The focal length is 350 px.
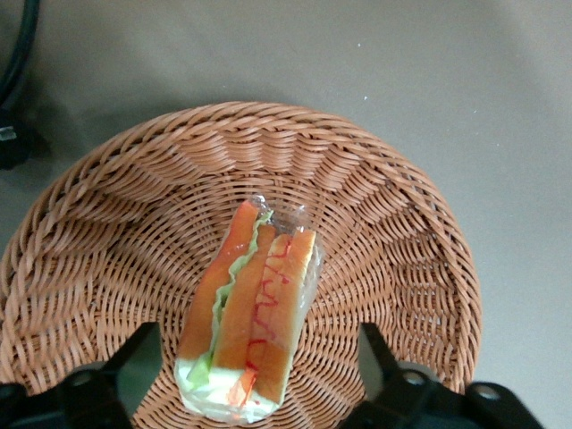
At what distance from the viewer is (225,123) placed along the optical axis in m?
0.18

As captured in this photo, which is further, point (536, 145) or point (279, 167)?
point (536, 145)

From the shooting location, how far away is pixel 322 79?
241 mm

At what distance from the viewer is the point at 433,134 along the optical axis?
0.26 m

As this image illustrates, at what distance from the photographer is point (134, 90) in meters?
0.22

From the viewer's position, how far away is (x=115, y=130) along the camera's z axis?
22.5cm

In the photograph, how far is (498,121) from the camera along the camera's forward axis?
267 millimetres

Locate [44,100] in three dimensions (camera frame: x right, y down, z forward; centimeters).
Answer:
(-15.3, -7.4, 21.6)

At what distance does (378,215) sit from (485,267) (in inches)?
4.79

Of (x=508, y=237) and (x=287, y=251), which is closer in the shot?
(x=287, y=251)

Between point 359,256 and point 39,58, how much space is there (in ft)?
0.79

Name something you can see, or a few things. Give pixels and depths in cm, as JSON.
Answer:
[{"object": "sandwich", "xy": [251, 313], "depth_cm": 14.9}, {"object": "basket", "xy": [384, 214], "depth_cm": 23.2}]

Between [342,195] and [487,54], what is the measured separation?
15.6cm

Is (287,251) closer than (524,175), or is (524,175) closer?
(287,251)

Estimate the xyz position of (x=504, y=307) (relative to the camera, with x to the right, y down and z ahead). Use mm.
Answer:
(185, 75, 295)

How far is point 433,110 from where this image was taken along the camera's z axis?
0.26 metres

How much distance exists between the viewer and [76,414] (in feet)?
0.29

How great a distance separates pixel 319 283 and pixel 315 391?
88 millimetres
